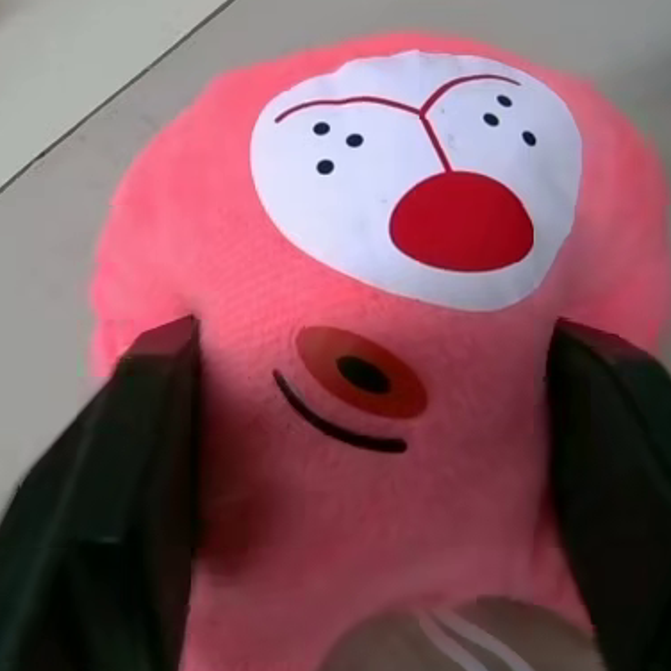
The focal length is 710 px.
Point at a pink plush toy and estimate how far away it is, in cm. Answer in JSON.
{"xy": [379, 218], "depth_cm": 8.4}
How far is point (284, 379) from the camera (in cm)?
8.2
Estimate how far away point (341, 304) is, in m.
0.081
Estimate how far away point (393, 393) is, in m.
0.080
